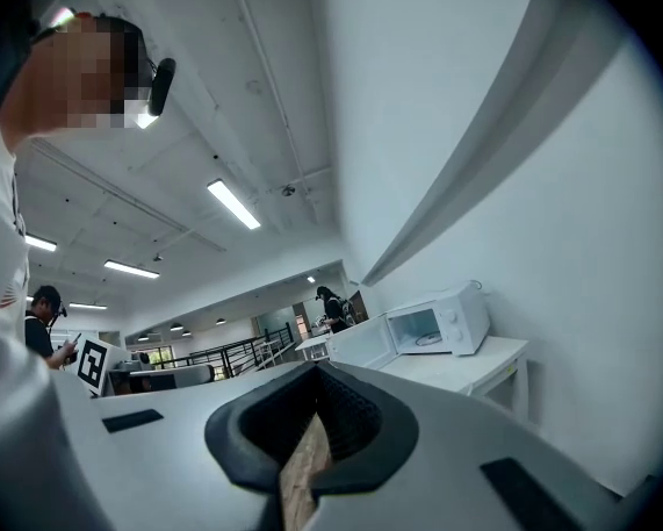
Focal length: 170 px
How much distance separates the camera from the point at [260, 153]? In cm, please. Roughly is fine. 210 cm
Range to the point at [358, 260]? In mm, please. 3063 mm
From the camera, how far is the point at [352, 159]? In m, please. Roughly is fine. 1.56 m
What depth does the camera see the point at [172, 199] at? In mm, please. 2118 mm
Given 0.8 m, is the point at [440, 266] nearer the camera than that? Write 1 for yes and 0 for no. 0
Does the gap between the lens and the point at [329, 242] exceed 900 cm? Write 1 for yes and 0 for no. 0
